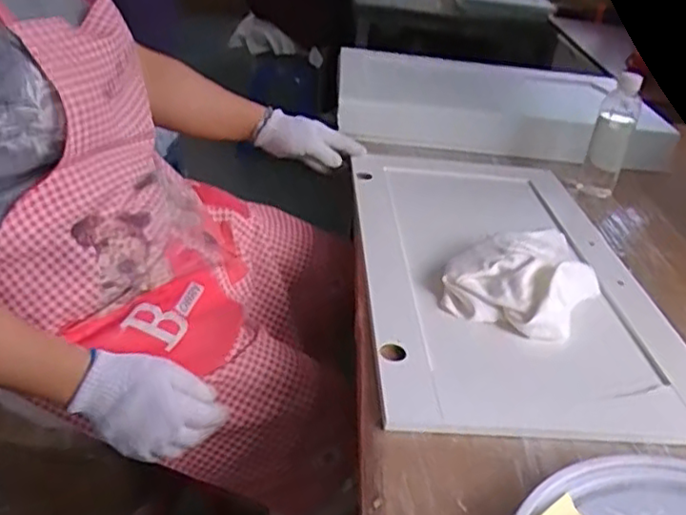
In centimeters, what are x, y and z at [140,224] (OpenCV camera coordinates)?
(-22.8, -3.7, 73.8)

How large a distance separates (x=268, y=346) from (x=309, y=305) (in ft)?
0.462

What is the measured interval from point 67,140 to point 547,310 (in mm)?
503

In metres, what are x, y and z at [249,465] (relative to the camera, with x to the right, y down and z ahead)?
(-0.112, 0.249, 0.785)

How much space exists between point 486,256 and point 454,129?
0.610 metres

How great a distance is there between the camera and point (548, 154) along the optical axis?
1.167 meters

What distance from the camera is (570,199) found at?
1.017 m

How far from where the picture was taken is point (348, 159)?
102.8 cm

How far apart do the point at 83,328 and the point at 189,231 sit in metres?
0.171

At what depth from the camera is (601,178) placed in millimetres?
1024

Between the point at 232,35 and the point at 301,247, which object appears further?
the point at 232,35

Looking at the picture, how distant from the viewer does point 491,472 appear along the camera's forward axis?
1.738 ft

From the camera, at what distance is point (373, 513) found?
1.616 feet

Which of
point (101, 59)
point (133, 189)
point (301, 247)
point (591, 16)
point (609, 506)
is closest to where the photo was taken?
point (609, 506)

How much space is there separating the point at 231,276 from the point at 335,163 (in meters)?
0.291

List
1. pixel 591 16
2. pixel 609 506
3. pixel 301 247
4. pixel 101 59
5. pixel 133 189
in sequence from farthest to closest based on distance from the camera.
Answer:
1. pixel 591 16
2. pixel 301 247
3. pixel 133 189
4. pixel 101 59
5. pixel 609 506

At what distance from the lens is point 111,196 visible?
697mm

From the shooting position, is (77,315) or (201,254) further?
(201,254)

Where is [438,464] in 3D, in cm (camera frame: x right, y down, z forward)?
(7.7, 16.7, 52.9)

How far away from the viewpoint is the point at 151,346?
705 millimetres

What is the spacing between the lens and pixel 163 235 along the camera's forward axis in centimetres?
75.4

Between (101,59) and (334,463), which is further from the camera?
(334,463)

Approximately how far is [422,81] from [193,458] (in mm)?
811
